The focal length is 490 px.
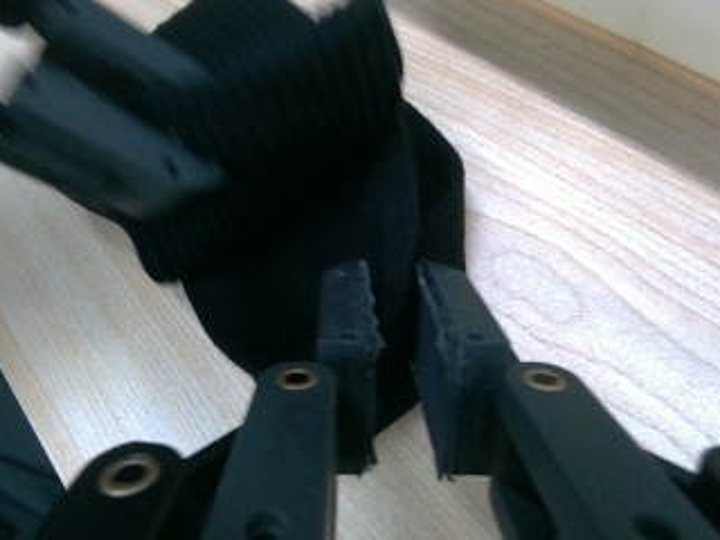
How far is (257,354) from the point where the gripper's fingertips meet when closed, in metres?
0.033

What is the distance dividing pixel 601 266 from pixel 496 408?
70mm

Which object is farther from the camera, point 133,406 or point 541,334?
point 133,406

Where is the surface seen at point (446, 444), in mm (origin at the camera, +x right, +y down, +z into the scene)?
(12, 25, 70)

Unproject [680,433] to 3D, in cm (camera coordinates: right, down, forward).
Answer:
(6.8, 3.5, 10.5)

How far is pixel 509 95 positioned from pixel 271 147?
7.6 centimetres

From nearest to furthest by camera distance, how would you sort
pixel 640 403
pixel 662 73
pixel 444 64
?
pixel 640 403 < pixel 662 73 < pixel 444 64

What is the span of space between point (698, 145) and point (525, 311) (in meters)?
0.060

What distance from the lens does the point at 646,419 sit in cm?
10.7

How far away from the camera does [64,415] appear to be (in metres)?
0.148

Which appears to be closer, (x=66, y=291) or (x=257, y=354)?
(x=257, y=354)

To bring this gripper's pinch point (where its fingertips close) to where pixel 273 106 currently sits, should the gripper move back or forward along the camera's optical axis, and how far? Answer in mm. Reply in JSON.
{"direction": "back", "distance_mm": 18}

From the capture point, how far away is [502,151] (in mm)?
136

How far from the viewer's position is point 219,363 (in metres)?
0.139

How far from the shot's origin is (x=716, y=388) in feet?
0.347

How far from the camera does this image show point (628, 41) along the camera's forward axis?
13.2 centimetres

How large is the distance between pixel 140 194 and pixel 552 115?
0.108m

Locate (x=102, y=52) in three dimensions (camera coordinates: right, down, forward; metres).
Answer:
(-0.046, -0.039, 0.085)

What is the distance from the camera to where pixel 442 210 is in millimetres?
111

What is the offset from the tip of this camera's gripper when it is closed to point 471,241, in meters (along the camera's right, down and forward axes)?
(0.023, -0.014, 0.018)

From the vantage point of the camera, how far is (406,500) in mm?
115

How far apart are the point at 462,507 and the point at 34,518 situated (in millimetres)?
211

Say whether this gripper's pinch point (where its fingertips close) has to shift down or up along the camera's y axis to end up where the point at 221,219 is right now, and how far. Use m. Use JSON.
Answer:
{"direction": "up", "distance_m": 0.019}

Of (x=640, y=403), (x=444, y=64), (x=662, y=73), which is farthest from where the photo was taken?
(x=444, y=64)

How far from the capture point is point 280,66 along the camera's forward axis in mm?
88

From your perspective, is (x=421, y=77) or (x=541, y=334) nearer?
(x=541, y=334)

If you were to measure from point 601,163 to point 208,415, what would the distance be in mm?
125
